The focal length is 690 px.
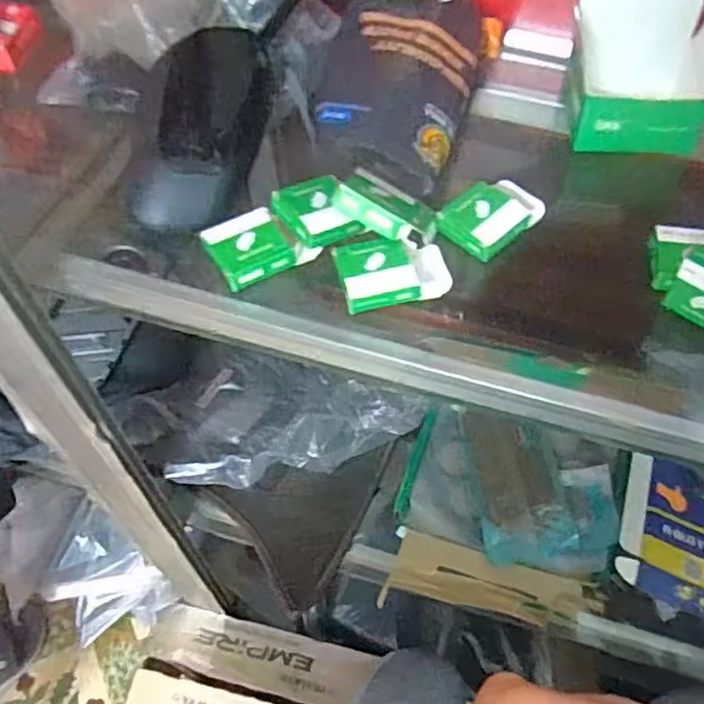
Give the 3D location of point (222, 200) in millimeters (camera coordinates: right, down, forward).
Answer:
(-86, -101, 489)

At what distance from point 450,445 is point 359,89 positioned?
1.313 feet

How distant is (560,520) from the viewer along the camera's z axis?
69.0 cm

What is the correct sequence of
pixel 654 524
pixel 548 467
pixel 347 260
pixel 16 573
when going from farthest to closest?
pixel 16 573, pixel 548 467, pixel 654 524, pixel 347 260

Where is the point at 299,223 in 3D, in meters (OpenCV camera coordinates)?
(-0.032, -0.081, 0.455)

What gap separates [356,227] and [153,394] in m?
0.348

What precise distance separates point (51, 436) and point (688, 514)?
60.4 centimetres

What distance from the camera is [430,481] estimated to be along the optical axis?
744 millimetres

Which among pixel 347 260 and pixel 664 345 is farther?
pixel 664 345

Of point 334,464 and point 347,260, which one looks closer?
point 347,260

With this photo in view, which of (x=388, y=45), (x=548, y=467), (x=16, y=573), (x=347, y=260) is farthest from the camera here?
(x=16, y=573)

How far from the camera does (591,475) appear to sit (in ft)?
2.398

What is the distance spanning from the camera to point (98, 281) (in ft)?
1.559

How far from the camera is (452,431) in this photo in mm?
772

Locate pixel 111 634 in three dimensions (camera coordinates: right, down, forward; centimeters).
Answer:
(-37.0, 43.9, 107.2)

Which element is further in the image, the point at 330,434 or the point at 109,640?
the point at 109,640

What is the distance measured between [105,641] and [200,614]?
24.8 cm

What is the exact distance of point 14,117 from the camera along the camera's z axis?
23.58 inches

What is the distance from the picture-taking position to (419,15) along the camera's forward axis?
1.755 ft

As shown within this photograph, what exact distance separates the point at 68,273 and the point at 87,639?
718mm

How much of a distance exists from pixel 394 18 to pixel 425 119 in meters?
0.101

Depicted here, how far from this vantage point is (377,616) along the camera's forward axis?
0.918 meters

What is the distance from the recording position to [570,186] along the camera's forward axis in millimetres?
749
